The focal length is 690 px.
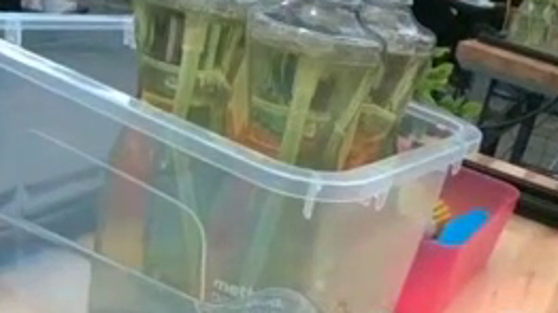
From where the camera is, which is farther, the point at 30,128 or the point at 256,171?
the point at 30,128

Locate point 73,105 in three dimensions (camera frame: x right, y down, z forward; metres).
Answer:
(-0.094, -0.023, 0.344)

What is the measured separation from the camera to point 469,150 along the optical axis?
375mm

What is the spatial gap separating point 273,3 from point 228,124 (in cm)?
5.9

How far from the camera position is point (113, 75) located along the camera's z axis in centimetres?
48.7

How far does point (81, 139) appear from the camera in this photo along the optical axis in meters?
0.351

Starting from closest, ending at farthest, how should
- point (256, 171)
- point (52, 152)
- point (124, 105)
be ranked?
point (256, 171), point (124, 105), point (52, 152)

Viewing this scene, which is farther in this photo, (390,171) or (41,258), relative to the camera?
(41,258)

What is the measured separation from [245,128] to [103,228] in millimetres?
96

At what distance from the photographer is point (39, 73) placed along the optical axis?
1.133 feet

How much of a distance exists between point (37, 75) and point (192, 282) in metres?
0.120

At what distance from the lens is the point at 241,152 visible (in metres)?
0.288

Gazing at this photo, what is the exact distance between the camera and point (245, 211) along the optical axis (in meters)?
0.301

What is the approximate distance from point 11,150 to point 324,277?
18.4 cm

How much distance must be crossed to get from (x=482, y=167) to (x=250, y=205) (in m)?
0.551

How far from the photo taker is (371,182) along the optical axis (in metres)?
0.284

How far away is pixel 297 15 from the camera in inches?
11.84

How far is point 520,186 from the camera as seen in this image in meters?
0.751

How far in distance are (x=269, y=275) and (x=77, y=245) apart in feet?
0.391

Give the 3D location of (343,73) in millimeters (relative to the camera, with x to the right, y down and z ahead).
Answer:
(29, -36, 307)

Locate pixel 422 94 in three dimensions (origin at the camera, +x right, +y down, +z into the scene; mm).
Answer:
(137, -59, 653)

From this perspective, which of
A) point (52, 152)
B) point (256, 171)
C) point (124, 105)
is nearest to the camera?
point (256, 171)

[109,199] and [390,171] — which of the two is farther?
[109,199]
